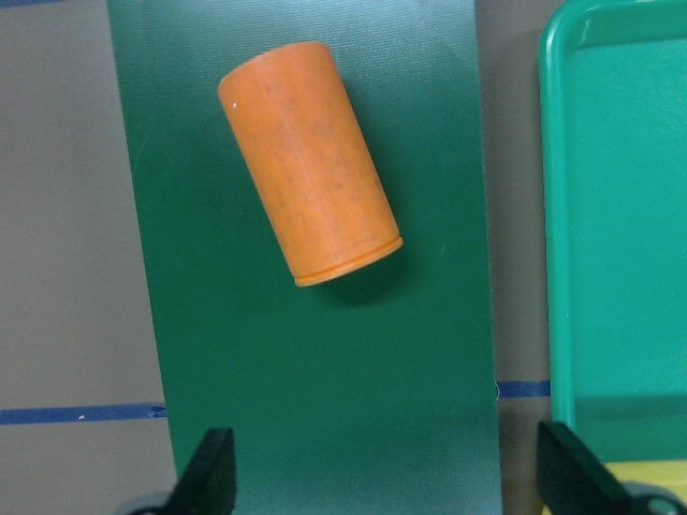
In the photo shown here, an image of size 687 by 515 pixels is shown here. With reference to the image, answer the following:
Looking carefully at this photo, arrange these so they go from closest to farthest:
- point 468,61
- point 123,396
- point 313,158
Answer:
1. point 313,158
2. point 468,61
3. point 123,396

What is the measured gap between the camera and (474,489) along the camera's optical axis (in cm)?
22.7

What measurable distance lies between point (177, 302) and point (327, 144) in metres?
0.099

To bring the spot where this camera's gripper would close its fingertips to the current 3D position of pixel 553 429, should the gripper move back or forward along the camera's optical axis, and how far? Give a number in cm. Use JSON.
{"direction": "back", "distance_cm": 2.3}

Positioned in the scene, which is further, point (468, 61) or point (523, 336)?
point (523, 336)

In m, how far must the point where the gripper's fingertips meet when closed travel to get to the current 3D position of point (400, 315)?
0.067

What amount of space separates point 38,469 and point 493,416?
0.921 feet

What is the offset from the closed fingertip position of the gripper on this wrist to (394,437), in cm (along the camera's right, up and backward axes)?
(1.0, -2.4, -6.6)

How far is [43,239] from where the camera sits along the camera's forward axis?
0.950ft

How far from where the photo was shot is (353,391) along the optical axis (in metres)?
0.224

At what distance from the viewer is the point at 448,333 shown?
0.217 metres

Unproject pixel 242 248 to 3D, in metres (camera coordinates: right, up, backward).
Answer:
(-0.045, 0.004, -0.216)

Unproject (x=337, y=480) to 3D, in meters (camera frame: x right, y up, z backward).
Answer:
(-0.004, -0.103, -0.230)

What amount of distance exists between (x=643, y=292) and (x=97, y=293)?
0.311 metres

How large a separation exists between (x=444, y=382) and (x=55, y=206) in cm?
23.6

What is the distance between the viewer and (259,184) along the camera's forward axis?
0.189 meters

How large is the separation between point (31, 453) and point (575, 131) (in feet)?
1.223

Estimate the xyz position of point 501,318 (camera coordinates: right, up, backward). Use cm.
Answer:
(8.8, -3.4, -28.3)

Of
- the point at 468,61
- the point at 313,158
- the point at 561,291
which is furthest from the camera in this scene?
the point at 561,291

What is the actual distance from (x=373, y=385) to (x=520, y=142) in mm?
151

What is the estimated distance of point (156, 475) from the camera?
0.308m

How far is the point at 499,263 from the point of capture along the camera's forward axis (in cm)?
27.8

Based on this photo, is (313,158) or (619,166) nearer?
(313,158)

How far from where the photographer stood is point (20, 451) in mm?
310

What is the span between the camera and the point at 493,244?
277 millimetres

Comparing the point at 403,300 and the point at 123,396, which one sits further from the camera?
the point at 123,396

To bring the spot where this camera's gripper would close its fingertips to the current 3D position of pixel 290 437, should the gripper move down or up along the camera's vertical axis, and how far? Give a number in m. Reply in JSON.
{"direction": "down", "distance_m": 0.025}
